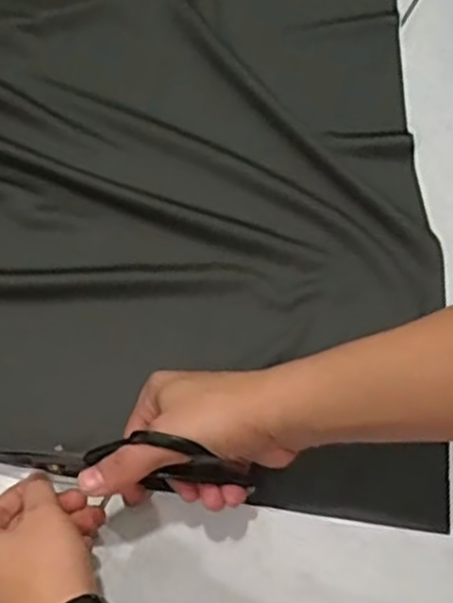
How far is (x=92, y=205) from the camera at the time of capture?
54.2 centimetres

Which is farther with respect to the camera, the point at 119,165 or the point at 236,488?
the point at 119,165

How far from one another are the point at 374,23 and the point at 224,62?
0.150 metres

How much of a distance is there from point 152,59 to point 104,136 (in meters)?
0.080

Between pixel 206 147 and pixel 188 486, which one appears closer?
pixel 188 486

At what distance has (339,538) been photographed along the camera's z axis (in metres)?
0.478

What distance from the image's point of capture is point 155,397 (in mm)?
429

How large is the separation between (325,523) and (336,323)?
0.141 meters

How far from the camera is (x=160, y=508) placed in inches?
18.56

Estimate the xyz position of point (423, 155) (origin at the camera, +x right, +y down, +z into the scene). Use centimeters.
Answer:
(15.3, -11.6, 59.7)

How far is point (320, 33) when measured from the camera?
0.646 metres

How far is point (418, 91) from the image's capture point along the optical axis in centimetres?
62.3

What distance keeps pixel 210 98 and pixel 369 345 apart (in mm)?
287

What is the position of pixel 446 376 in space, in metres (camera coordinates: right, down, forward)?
(0.106, 0.037, 0.368)

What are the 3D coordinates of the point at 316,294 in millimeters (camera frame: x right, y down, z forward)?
(64, -5, 537)

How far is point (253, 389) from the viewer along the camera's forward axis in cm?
39.6

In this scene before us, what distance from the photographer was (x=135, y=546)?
46.1 cm

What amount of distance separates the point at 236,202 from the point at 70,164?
0.136 meters

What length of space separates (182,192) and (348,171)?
13.3 cm

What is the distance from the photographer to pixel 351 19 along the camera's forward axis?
0.658 metres
